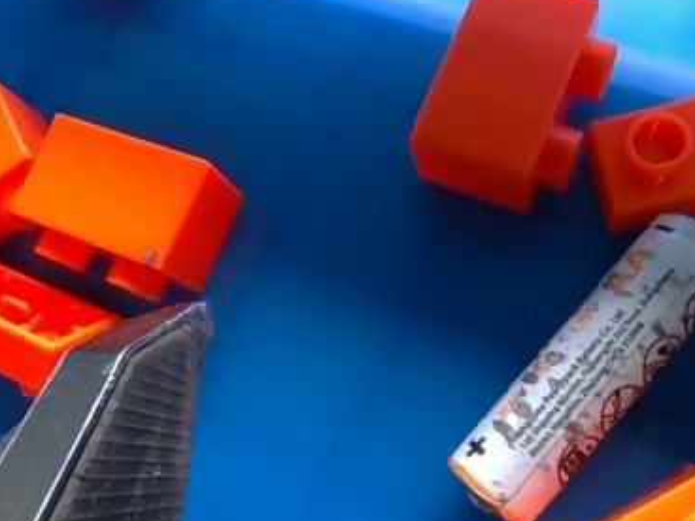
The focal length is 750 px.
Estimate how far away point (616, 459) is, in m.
0.119
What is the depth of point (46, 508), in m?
0.059
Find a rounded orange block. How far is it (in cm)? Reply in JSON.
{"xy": [493, 138], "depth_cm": 11.9}
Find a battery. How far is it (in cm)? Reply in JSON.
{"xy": [552, 418], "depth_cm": 10.9}
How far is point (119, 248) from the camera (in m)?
0.129
